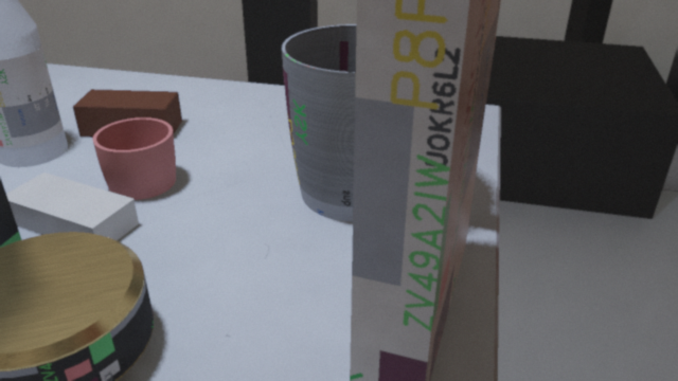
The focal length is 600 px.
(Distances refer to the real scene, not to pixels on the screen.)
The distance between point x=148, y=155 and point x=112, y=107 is 10cm.
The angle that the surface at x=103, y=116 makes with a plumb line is 0°.
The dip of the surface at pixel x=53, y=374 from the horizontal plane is 90°.
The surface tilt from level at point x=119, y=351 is 90°.
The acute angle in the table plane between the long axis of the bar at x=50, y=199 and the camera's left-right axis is 25°.
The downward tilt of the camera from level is 32°.
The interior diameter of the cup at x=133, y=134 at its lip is 4cm.
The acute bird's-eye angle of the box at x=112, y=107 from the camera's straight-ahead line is 87°.
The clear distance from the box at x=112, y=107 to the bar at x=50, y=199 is 8cm.
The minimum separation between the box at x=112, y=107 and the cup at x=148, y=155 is 4cm.
